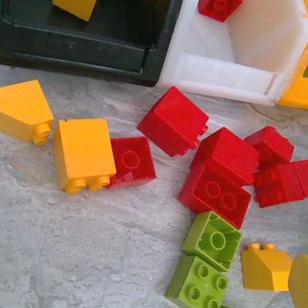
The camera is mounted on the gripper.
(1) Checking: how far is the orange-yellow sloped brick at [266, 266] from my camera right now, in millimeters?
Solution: It's about 226 millimeters away.
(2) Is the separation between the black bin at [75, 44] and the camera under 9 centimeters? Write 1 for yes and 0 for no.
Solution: 0
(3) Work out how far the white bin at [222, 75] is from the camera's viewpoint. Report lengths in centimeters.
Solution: Roughly 25.3 centimeters from the viewpoint.
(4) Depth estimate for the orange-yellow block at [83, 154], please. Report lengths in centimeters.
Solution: 18.7 centimeters or so.
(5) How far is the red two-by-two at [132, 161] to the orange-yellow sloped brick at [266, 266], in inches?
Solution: Roughly 4.9 inches.
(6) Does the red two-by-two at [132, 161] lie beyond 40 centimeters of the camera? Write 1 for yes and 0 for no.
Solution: 0
